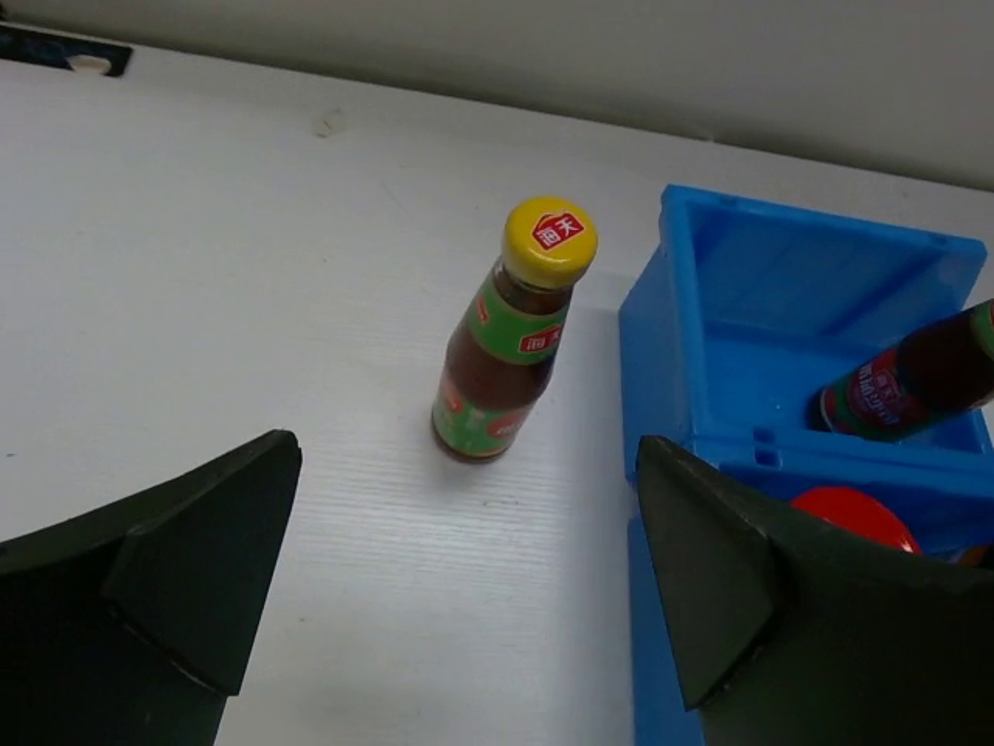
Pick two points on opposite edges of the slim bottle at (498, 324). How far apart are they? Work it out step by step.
Real size ≈ 4.1 cm
Edges: (466, 312), (558, 346)
Size in the image = √((558 − 466)² + (346 − 312)²) = 98 px
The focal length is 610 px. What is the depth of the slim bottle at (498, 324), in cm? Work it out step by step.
Distance from the camera = focal length × real size / size in the image = 610 × 4.1 / 98 = 25.5 cm
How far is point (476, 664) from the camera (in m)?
0.322
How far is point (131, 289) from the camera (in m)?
0.379
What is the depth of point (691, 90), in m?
0.513
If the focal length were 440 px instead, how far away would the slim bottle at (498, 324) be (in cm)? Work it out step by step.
Distance from the camera = focal length × real size / size in the image = 440 × 4.1 / 98 = 18.4 cm
